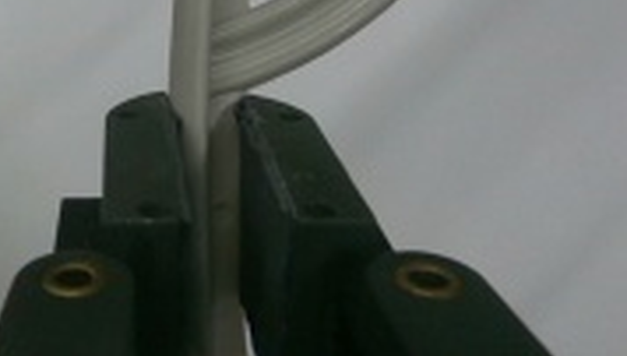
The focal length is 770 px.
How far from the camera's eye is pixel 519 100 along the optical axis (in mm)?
359

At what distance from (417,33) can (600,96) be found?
0.264ft

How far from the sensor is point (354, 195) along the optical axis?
0.273ft

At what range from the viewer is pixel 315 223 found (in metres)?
0.08

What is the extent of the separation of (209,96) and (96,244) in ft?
0.09

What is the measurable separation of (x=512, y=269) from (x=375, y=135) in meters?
0.08

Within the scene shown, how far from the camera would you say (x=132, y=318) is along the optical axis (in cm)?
6.5

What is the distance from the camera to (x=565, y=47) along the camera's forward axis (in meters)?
0.37

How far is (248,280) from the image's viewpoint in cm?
9.1

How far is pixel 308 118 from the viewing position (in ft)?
0.32

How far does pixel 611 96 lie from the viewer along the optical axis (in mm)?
362

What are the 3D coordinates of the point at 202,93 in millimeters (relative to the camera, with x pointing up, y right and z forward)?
(10, -13, 91)

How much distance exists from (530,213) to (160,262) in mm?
284

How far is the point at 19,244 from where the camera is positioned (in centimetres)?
32.2

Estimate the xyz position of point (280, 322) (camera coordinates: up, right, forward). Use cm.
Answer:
(-1.5, -0.4, 8.1)

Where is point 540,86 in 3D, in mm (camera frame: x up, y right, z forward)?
(41, 96, 362)

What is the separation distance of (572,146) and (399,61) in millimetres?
79

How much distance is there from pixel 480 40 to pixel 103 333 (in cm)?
32.8
